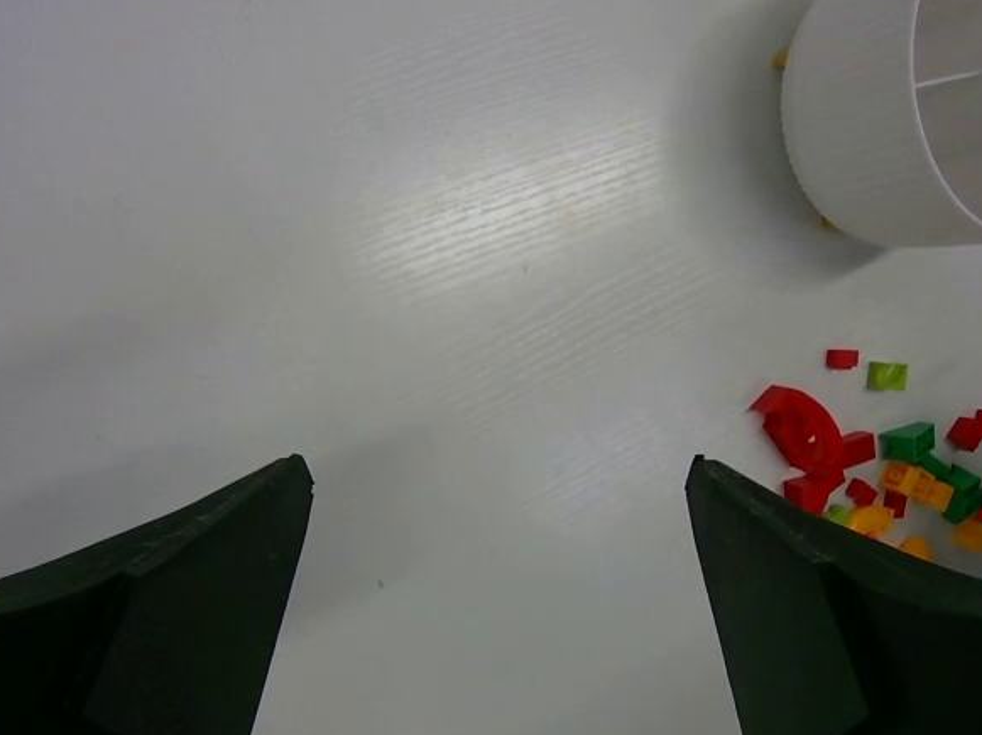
For horizontal centring in the image, the small green brick @ (911, 441) has to move to the left.
The sideways direction that takes the gripper toward the red lego brick @ (859, 490) is right.
